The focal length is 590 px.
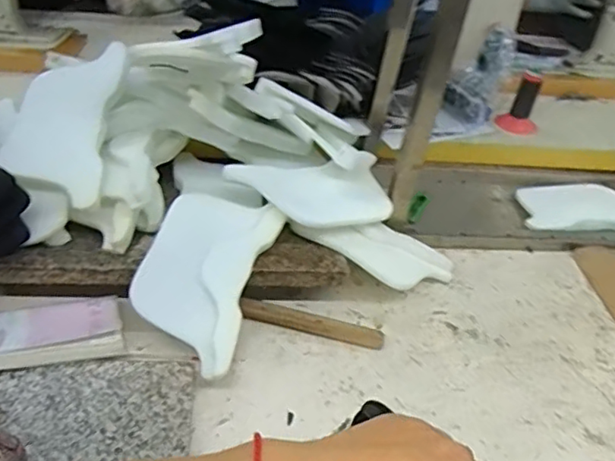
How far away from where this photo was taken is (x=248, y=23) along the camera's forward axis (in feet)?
2.432

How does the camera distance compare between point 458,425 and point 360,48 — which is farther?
point 360,48

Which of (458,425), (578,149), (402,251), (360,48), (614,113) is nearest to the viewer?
(458,425)

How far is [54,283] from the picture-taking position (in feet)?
2.047

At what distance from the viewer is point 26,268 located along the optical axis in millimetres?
620

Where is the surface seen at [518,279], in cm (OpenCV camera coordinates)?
(27.5, 6.4, 78.9)

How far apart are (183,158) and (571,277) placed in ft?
1.801

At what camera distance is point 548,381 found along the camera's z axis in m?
0.660

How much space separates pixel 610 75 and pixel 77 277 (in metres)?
1.071

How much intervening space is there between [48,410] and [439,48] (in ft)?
1.760

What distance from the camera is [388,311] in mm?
711

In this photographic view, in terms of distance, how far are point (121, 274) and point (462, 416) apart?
0.388 m

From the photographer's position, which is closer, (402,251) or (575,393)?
(575,393)

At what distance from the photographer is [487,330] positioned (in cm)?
70.8

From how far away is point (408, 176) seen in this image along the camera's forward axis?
74.8 cm

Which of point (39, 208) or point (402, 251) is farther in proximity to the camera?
point (402, 251)

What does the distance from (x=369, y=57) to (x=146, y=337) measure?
1.666ft

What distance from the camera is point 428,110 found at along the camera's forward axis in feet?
2.294

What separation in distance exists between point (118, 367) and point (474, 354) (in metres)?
0.391

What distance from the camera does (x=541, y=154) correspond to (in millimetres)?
983

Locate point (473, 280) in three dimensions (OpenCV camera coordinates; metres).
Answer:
(0.213, 0.065, 0.776)

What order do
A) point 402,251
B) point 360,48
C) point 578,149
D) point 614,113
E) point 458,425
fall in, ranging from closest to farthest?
point 458,425 < point 402,251 < point 360,48 < point 578,149 < point 614,113

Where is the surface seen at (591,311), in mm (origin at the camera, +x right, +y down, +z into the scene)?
(352, 101, 757)
